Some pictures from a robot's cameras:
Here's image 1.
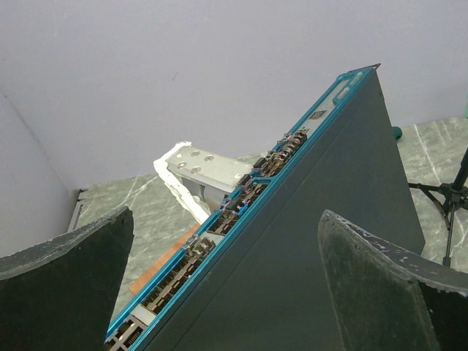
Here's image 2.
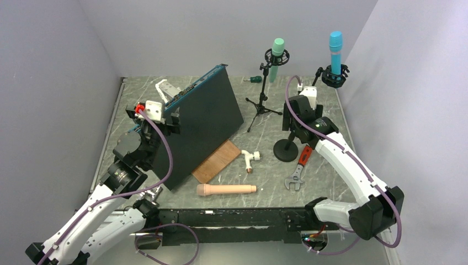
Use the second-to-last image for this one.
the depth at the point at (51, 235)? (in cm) The point at (51, 235) sits 63.3 cm from the camera.
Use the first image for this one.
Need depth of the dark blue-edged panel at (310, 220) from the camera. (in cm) By my estimate, the dark blue-edged panel at (310, 220) is 27.4 cm from the camera.
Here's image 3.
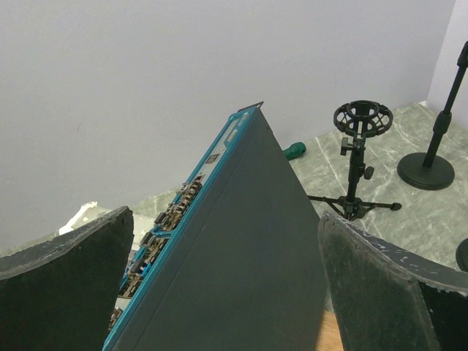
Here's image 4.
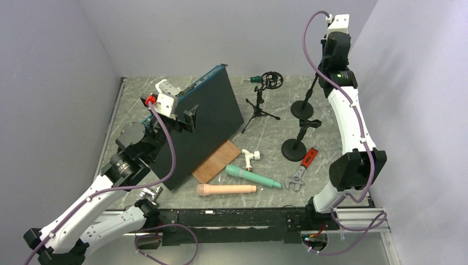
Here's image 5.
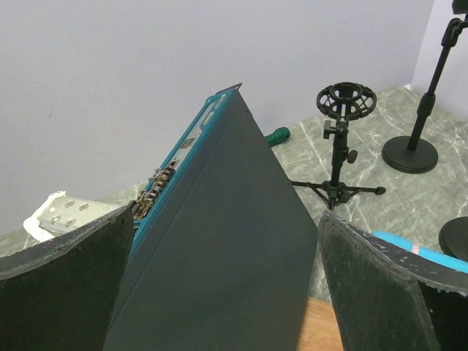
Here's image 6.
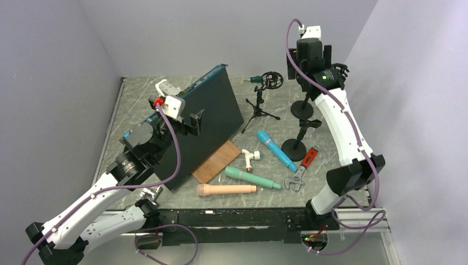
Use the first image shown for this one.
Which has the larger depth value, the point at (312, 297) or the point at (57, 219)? Of the point at (312, 297) and the point at (57, 219), the one with the larger depth is the point at (57, 219).
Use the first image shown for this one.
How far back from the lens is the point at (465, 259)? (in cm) Seen from the camera, the point at (465, 259) lies at a depth of 47.8 cm.
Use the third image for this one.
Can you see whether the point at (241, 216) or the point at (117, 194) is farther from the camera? Of the point at (241, 216) and the point at (117, 194), the one farther from the camera is the point at (117, 194).
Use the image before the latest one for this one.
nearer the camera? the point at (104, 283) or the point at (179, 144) The nearer to the camera, of the point at (104, 283) and the point at (179, 144), is the point at (104, 283).
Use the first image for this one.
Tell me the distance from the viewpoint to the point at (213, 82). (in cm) The distance between the lens and the point at (213, 82) is 61.6 cm.
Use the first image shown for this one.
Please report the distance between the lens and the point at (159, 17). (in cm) The photo places the point at (159, 17) at a depth of 53.2 cm.
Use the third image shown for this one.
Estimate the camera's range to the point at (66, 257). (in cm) By my estimate, the point at (66, 257) is 8.9 cm from the camera.
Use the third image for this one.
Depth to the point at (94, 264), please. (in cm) Seen from the camera, the point at (94, 264) lies at a depth of 10.7 cm.
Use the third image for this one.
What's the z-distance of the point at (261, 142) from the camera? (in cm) The point at (261, 142) appears at a camera distance of 40.1 cm.
